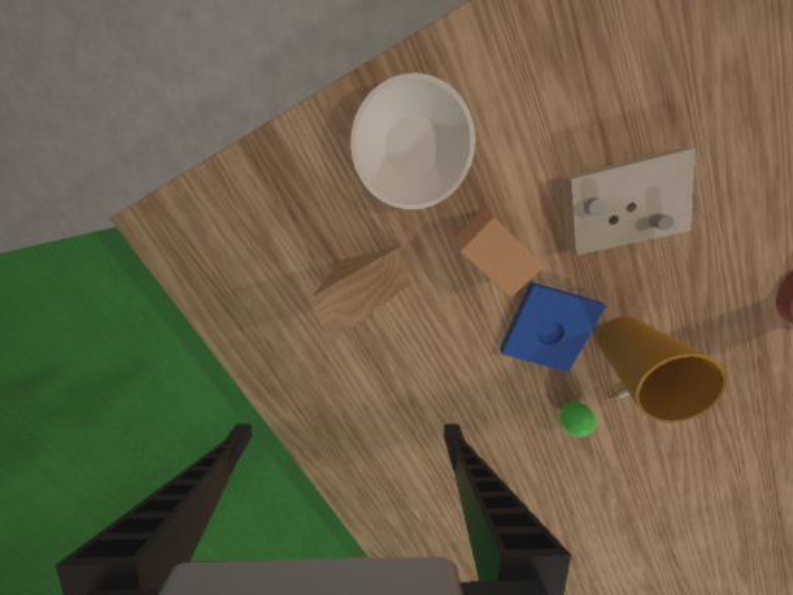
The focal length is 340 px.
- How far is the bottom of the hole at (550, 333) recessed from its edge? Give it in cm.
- 0.7 cm
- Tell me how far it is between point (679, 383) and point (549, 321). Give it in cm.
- 14.2 cm
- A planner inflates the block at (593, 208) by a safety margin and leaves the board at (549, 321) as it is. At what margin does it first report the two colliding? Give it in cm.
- 4.7 cm
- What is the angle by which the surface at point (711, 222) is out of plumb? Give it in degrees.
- 90 deg
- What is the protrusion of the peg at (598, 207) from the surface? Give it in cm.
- 1.2 cm
